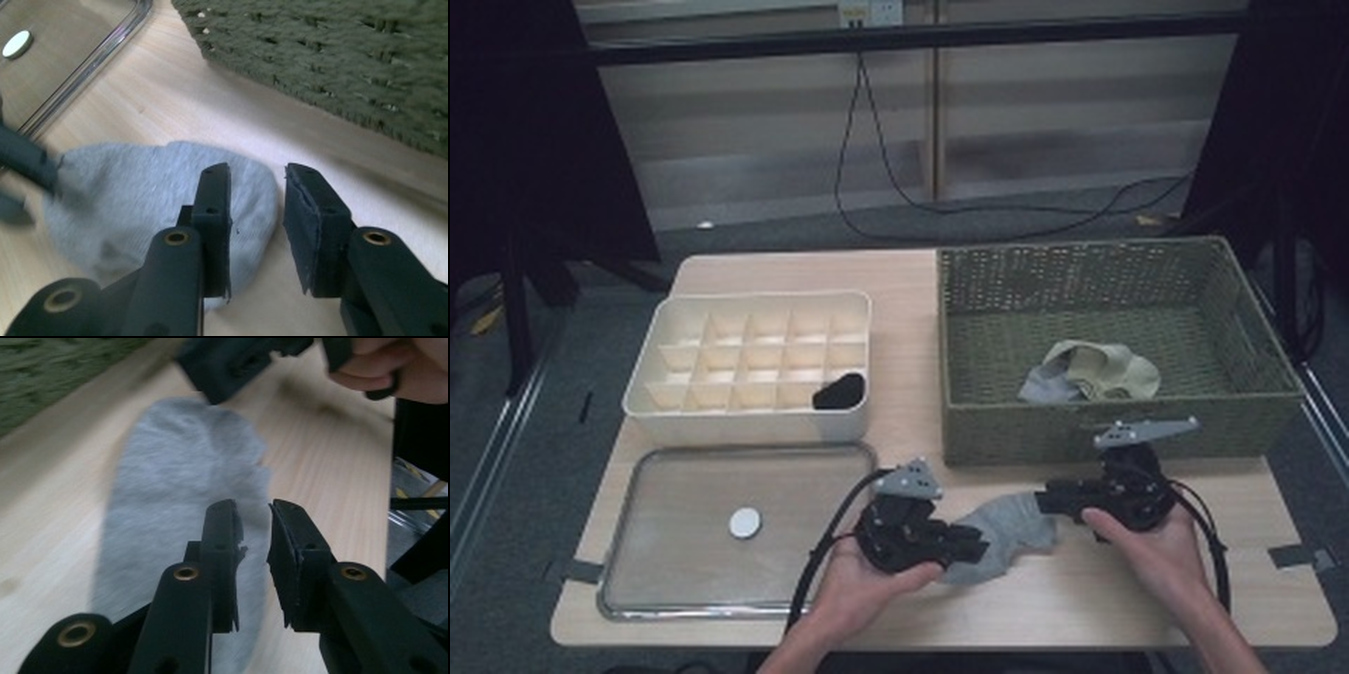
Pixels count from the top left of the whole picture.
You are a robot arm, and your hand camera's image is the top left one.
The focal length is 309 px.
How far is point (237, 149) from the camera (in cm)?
15.5
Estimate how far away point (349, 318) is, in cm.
6.3
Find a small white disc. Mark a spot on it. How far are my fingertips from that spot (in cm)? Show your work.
Where the fingertips would meet: at (254, 186), depth ≈ 11.2 cm
Small white disc: at (17, 43), depth ≈ 31.2 cm
Ahead = object depth - fingertip depth = 31.2 - 11.2 = 20.0 cm
Right of the fingertips ≈ -22.6 cm
Down from the fingertips ≈ -13.5 cm
Total distance = sqrt(ahead^2 + right^2 + down^2) = sqrt(20.0^2 + (-22.6)^2 + (-13.5)^2) = 33.1 cm
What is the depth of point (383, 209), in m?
0.117
